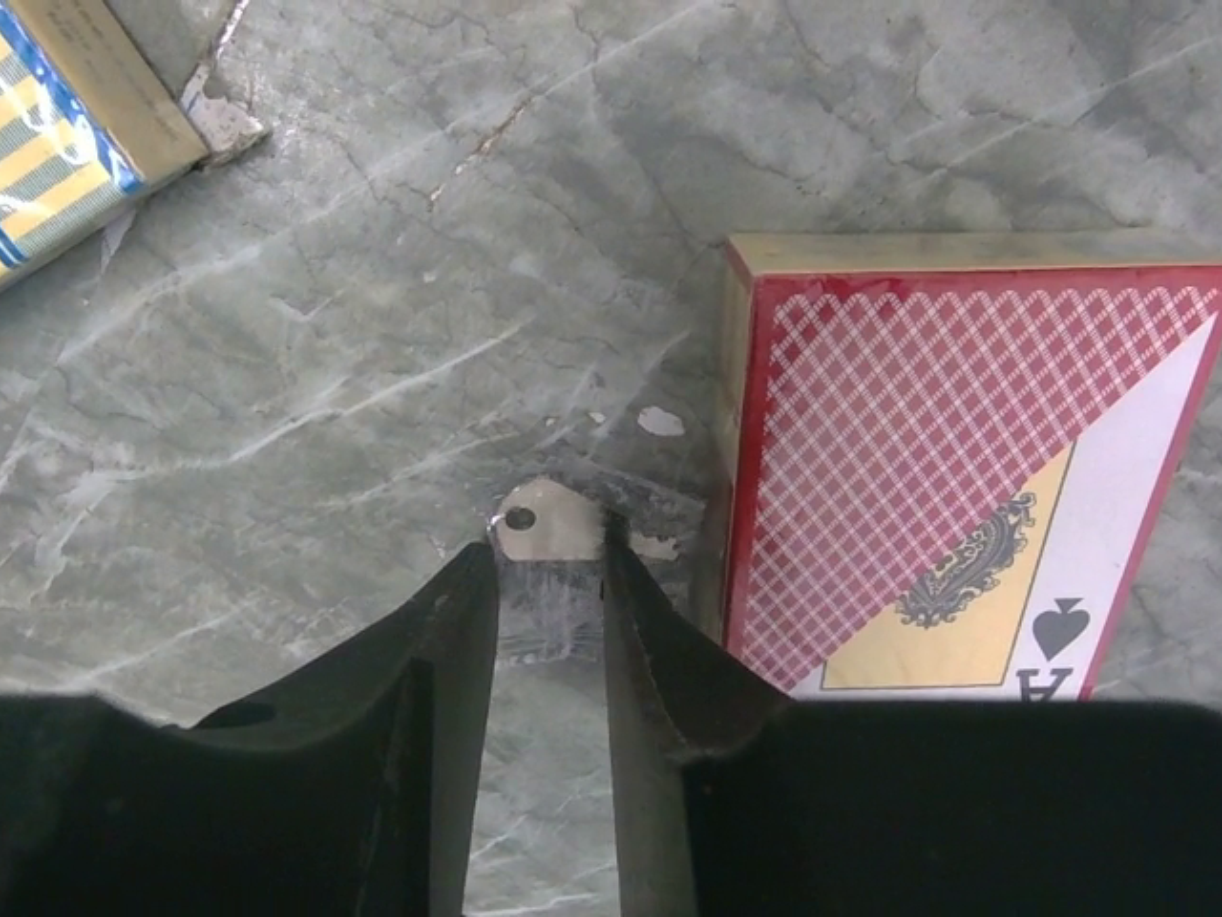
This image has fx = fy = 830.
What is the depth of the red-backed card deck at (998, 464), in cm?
12.2
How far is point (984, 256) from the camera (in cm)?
11.0
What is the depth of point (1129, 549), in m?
0.127
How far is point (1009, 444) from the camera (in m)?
0.118
